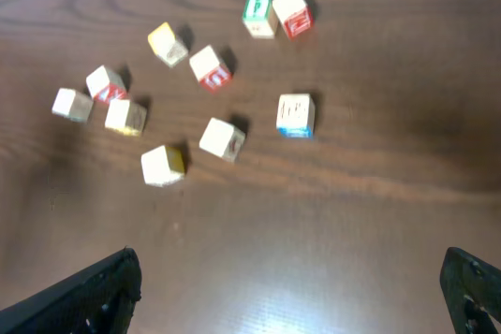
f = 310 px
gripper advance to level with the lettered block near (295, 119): 19.9 centimeters
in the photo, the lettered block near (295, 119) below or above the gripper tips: above
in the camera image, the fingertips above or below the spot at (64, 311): above
